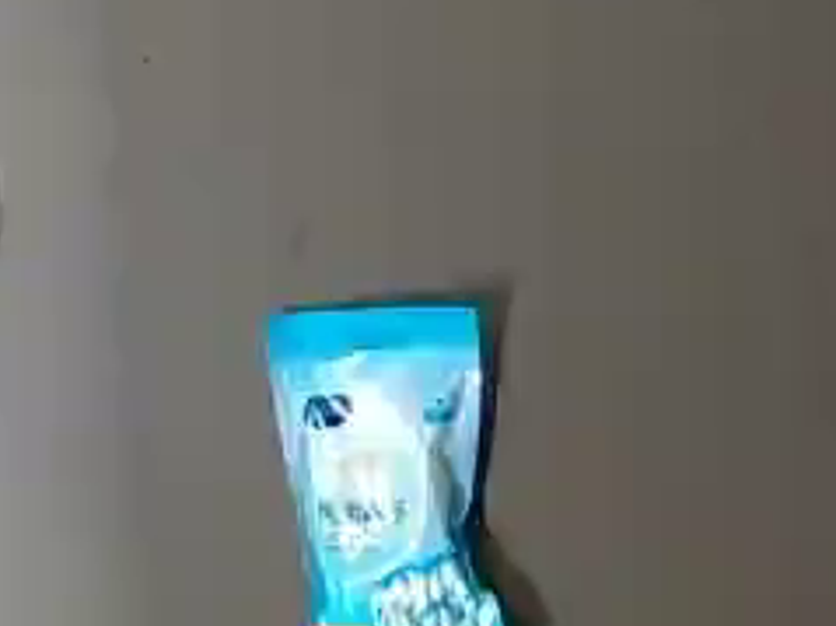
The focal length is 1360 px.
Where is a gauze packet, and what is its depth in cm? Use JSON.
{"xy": [376, 386], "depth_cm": 59.5}
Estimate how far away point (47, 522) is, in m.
0.618
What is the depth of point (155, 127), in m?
0.587
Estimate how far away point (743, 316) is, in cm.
59.4
